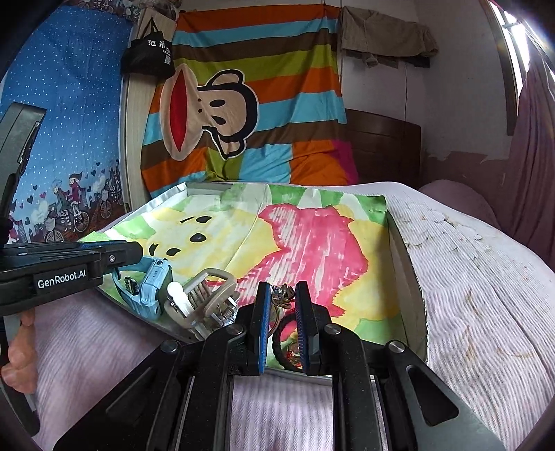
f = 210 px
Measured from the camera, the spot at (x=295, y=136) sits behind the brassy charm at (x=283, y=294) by 105.0cm.
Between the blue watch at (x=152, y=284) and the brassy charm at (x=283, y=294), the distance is 10.0cm.
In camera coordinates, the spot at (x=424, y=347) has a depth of 10.8cm.
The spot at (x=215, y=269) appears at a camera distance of 17.4cm.
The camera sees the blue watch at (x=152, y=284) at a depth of 13.9cm.
